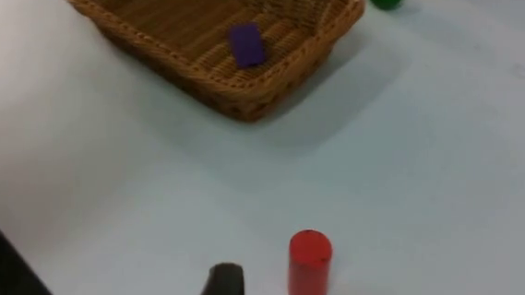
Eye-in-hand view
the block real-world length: 5 cm
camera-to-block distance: 57 cm
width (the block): 3 cm
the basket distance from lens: 51 cm
